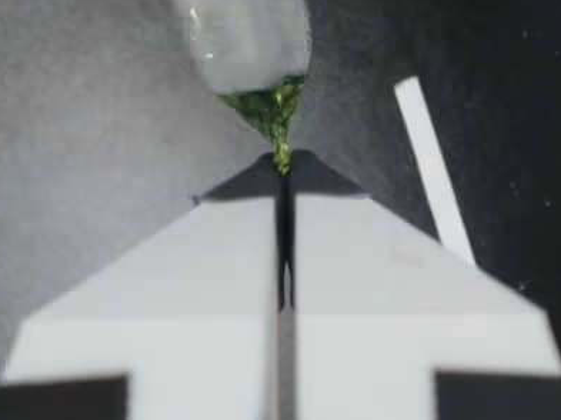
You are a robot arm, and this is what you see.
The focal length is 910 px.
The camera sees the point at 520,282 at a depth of 12.6 in.
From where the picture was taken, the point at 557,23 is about 12.6 in away.
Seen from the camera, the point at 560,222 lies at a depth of 12.4 in.
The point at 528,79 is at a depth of 12.7 in.
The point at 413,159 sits 13.1 in from the camera.
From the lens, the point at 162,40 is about 14.4 in away.
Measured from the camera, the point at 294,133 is 13.7 in away.
